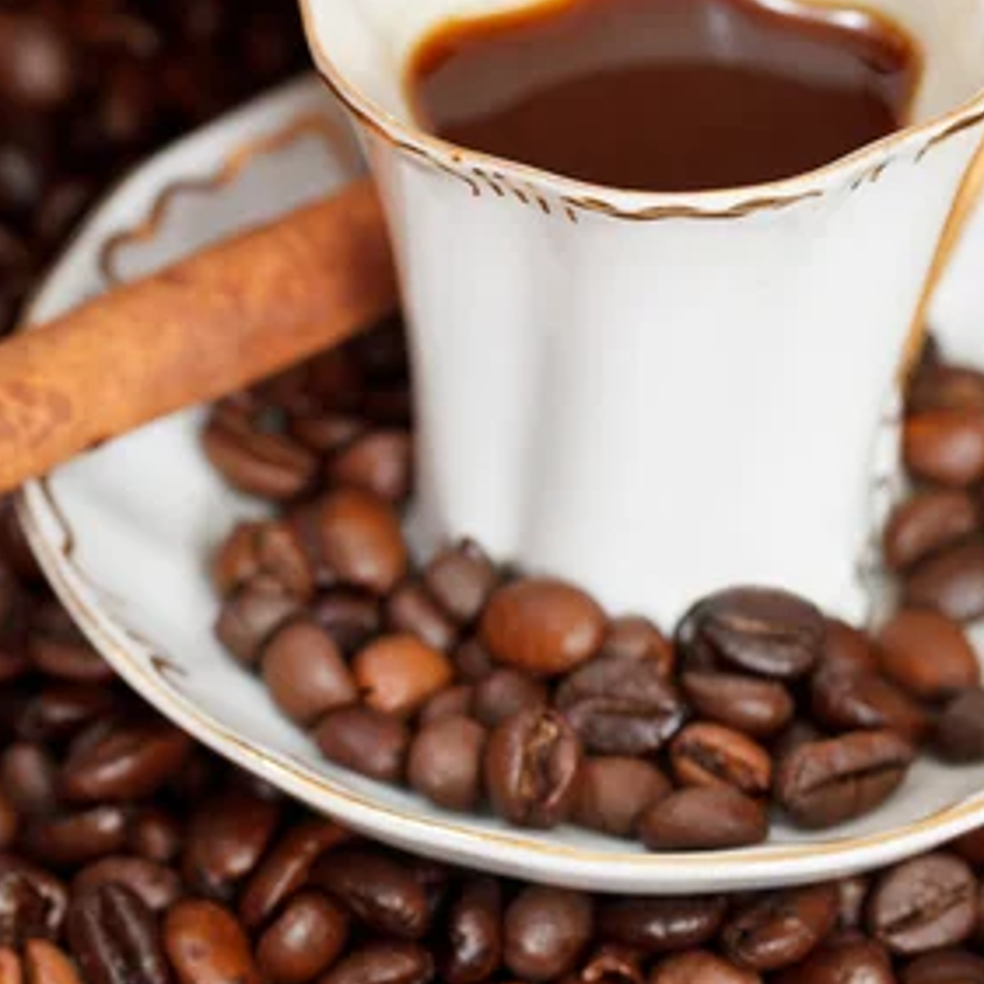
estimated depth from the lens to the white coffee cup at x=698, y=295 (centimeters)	28.2
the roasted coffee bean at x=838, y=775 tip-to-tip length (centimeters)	1.1
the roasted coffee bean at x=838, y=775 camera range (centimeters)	29.1
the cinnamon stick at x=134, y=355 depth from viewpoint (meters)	0.310
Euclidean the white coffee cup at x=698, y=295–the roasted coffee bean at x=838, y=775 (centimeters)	4.0
